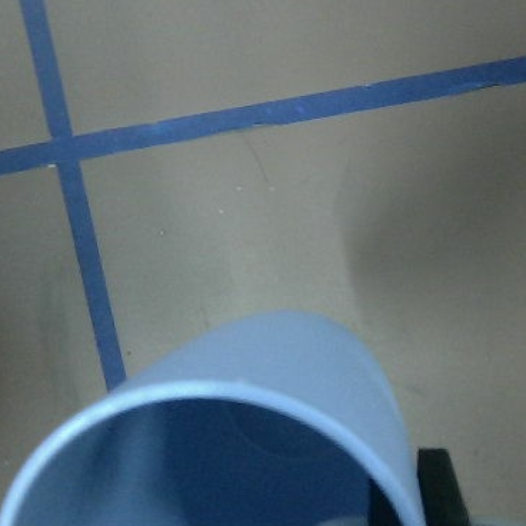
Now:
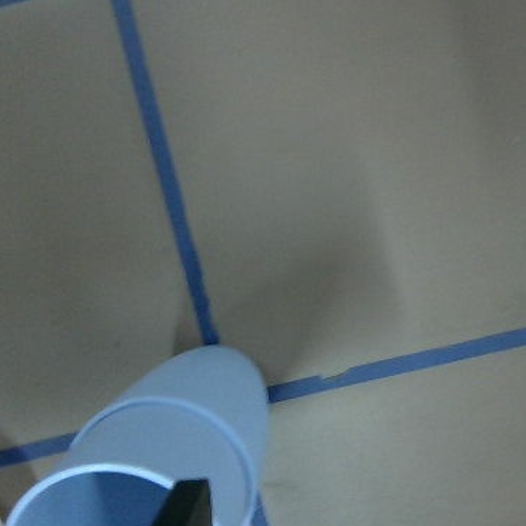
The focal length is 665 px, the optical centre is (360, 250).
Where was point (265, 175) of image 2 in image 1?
out of view
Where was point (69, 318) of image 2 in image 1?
out of view
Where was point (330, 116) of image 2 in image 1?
out of view
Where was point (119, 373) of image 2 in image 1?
out of view
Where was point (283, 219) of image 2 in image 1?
out of view
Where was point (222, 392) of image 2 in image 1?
out of view
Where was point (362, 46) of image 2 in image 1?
out of view
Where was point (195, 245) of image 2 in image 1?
out of view
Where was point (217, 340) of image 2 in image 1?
out of view
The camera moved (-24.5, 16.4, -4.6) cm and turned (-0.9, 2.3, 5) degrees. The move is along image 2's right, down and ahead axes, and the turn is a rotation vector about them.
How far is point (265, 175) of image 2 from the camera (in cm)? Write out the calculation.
In image 1: out of view, so can't triangulate
Depth: about 35.0 cm
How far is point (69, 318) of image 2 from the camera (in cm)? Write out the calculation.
In image 1: out of view, so can't triangulate
Depth: about 36.7 cm
